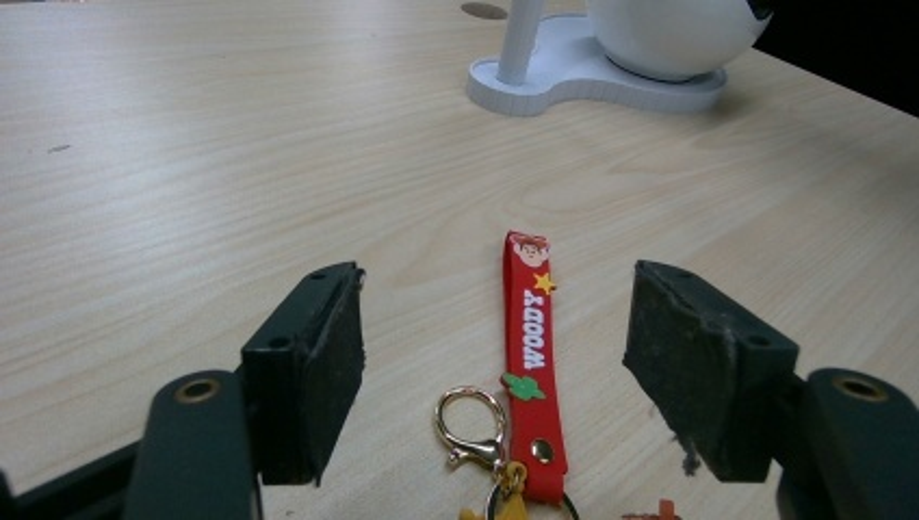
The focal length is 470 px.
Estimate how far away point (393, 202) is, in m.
0.228
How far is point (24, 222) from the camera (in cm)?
18.4
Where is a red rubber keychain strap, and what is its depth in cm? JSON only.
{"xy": [538, 443], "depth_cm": 14.4}
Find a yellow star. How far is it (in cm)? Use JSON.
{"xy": [545, 282], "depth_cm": 18.8}
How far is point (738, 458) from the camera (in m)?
0.071
